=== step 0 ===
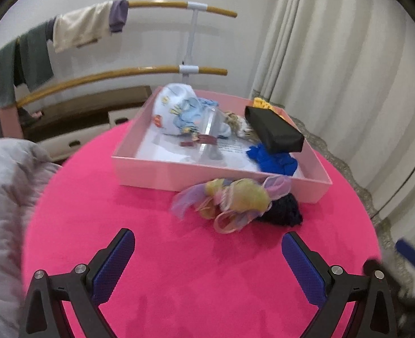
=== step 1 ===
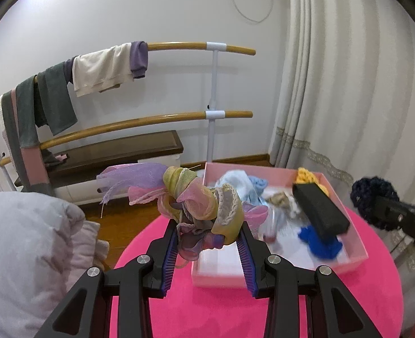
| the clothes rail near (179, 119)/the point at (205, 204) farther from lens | the clothes rail near (179, 119) |
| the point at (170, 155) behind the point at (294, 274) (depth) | 1162 mm |
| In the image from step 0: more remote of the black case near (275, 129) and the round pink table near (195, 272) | the black case |
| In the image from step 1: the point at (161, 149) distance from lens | 1199 mm |
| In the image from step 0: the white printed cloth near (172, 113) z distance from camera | 289 mm |
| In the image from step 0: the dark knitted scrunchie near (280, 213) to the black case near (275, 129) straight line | 122 mm |
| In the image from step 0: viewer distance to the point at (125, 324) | 115 mm |
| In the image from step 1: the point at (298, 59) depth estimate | 1121 mm |
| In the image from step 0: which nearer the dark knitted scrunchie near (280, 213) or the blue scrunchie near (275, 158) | the dark knitted scrunchie |
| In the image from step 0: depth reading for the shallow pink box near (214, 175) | 220 mm |
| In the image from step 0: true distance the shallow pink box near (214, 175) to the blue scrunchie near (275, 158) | 109 mm |
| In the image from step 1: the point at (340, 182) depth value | 1052 mm |
